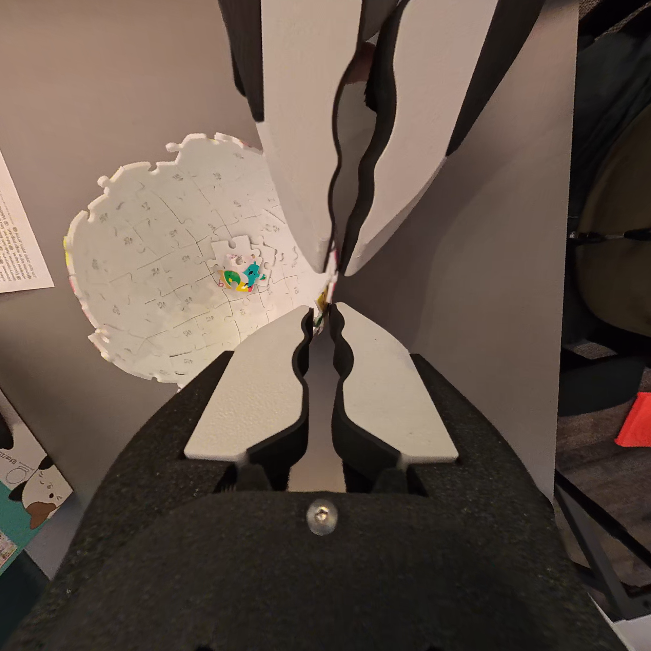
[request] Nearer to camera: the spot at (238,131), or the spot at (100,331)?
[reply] the spot at (100,331)
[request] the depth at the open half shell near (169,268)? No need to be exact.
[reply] 7 inches
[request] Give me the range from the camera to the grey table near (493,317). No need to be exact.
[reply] 10 inches
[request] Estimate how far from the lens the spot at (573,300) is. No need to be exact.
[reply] 16 inches
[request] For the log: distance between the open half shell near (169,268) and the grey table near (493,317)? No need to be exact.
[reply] 11 inches
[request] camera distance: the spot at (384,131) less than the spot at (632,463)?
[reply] yep
